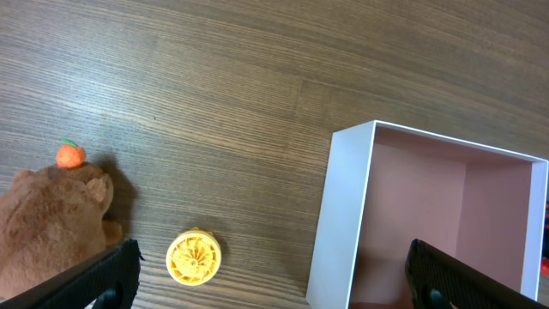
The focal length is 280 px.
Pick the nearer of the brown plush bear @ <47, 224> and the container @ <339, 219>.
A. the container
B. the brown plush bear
B.
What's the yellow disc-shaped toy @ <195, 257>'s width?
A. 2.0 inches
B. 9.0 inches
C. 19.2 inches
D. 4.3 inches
A.
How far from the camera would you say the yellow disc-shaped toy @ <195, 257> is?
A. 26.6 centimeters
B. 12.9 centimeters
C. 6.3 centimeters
A.
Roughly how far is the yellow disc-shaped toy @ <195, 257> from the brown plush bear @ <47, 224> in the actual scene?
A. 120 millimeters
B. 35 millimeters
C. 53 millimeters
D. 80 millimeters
A.
